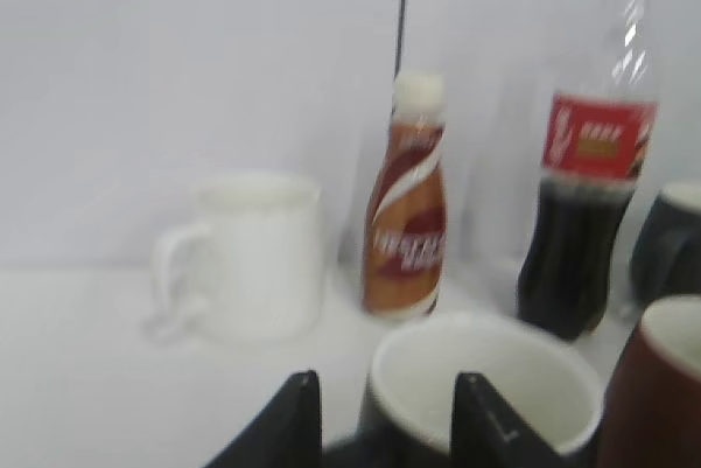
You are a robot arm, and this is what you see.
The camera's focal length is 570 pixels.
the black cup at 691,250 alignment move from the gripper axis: 0.212 m right, then 0.059 m down
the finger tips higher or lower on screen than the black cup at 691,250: lower
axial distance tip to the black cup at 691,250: 0.274 m
